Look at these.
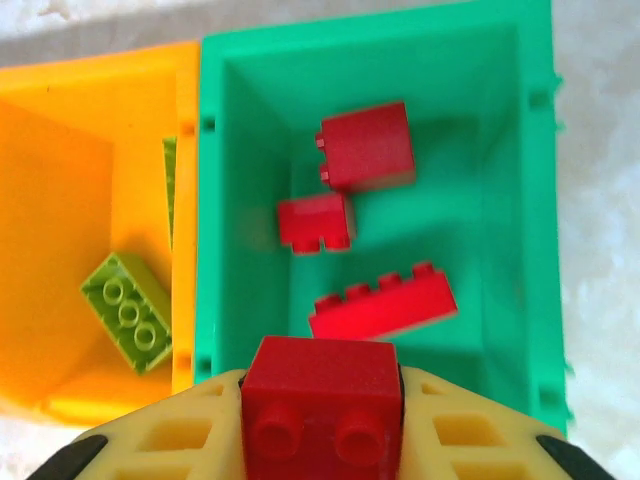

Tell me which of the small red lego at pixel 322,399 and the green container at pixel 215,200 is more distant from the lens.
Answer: green container
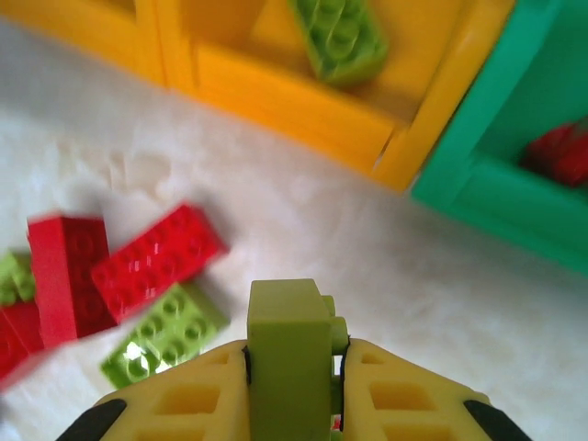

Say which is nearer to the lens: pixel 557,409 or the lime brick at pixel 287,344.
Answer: lime brick at pixel 287,344
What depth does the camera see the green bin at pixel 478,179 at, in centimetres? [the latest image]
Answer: 13.2
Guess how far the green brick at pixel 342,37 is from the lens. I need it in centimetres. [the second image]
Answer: 16.6
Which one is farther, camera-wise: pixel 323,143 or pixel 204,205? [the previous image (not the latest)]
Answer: pixel 323,143
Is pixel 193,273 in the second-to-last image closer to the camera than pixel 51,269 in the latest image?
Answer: yes
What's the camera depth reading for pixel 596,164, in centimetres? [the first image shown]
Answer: 18.2
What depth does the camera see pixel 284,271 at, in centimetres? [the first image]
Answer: 20.6
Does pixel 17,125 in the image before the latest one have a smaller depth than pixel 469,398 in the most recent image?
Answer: no
